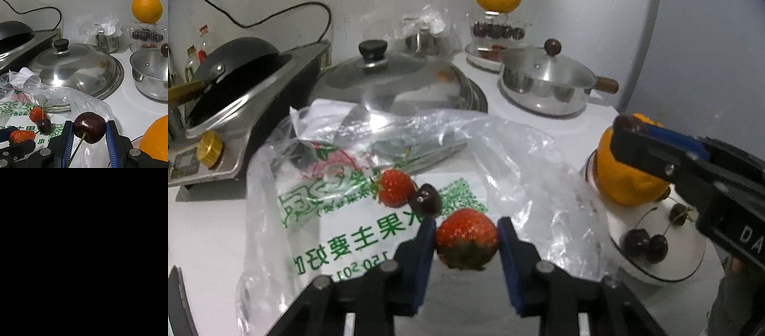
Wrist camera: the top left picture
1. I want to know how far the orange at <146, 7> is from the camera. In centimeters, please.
33.3 cm
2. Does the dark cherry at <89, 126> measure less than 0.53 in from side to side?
no
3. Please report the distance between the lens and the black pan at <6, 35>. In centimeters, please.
49.8 cm
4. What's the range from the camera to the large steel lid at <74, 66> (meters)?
0.339 m
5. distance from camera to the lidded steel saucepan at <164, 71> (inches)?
12.4 in
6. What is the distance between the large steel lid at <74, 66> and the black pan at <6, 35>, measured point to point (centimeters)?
37.7 cm
